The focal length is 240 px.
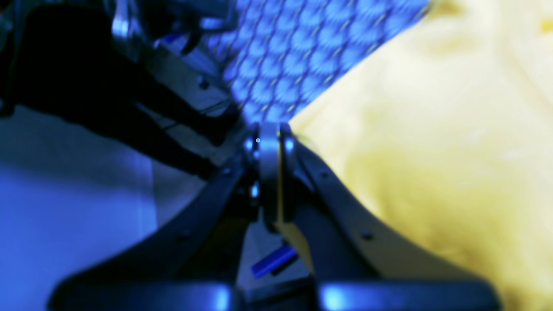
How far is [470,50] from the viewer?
0.143 m

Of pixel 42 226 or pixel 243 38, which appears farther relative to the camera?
pixel 42 226

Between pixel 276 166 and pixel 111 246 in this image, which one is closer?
pixel 276 166

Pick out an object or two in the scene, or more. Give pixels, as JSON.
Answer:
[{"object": "shirt", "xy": [432, 150]}]

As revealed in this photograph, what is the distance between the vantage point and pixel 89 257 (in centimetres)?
104.4

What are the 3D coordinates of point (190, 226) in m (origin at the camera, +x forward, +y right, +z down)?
(0.061, -0.022, 0.018)

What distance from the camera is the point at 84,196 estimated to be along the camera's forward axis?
1.183 m

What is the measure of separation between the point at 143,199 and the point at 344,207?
1.561 meters

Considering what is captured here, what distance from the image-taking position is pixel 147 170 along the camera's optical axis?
1.534 meters

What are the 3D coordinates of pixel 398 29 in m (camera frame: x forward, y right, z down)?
(0.175, 0.091, -0.095)

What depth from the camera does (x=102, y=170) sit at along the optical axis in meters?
1.334

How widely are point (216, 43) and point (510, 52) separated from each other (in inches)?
10.61

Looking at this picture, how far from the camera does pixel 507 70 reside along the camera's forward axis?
131 millimetres

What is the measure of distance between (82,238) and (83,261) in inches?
4.09

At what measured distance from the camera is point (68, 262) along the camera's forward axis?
38.54 inches

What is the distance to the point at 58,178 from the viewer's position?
3.769 ft

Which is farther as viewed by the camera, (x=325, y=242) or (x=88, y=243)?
(x=88, y=243)

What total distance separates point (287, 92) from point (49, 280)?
126.0 cm
